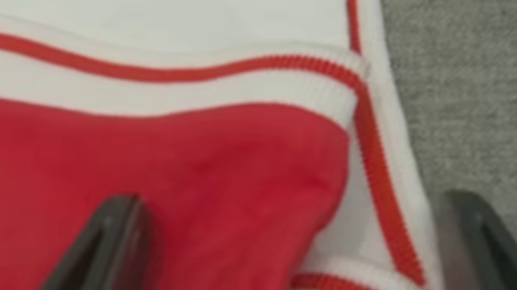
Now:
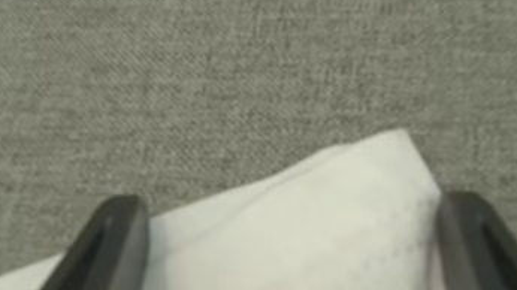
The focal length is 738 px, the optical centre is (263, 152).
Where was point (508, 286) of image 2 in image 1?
on the gripper
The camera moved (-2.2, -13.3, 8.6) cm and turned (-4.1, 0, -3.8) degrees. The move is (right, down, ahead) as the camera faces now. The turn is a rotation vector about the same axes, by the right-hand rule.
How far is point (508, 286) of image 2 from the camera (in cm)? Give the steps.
Same point in image 1: it moves with the camera, so can't triangulate
Depth ≈ 8.4 cm
